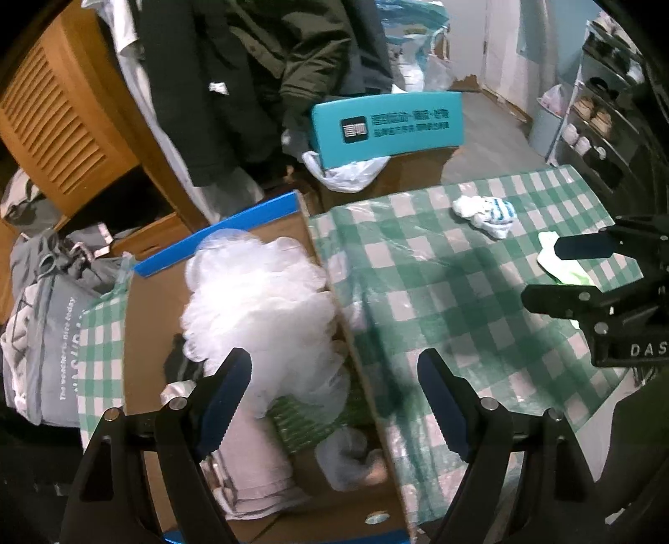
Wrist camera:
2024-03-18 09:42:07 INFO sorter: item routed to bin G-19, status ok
Pick the nearer of the point at <187, 178> and the grey cloth at <255, 469>.
the grey cloth at <255, 469>
Quick check: how far is the box at <341, 457> from the grey cloth at <255, 469> in meters?
0.080 m
Is the box at <341, 457> more in the foreground than the point at <538, 349>? (Y/N)
Y
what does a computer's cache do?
it keeps recently or often used data close at hand so it can be fetched faster.
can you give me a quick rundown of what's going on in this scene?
a robot's black grippers are reaching over an open cardboard box holding white mesh puffs and some cloth, next to a table with a green and white checkered cover. around it there are hanging jackets, a teal box, a wooden louvered door and a rack of shoes. the room looks pretty cluttered.
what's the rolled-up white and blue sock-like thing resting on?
it's on the table with the green and white checkered cover.
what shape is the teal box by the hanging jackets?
it's a long rectangular box.
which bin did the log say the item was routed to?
bin G-19
